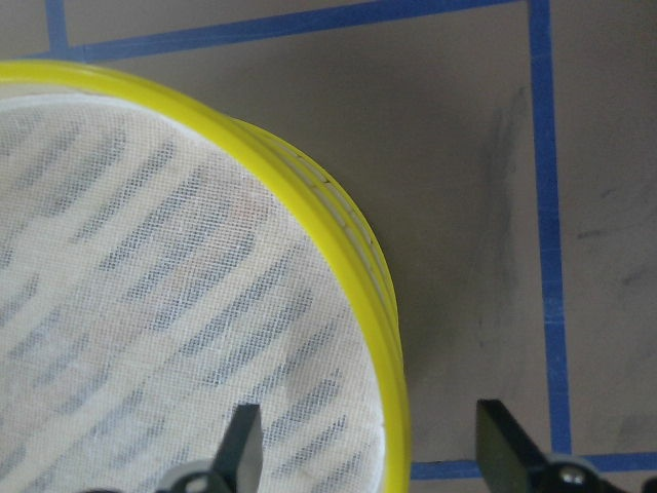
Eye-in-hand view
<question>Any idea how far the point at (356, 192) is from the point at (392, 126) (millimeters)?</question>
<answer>roughly 37mm</answer>
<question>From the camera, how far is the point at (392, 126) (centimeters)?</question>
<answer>About 23.3cm.</answer>
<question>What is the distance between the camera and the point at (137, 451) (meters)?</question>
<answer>Approximately 0.177m.</answer>
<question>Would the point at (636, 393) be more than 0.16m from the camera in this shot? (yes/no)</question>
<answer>Yes.</answer>
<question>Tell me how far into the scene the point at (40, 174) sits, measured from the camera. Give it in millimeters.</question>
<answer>About 164mm from the camera.</answer>
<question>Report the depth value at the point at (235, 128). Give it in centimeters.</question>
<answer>13.0cm, roughly.</answer>
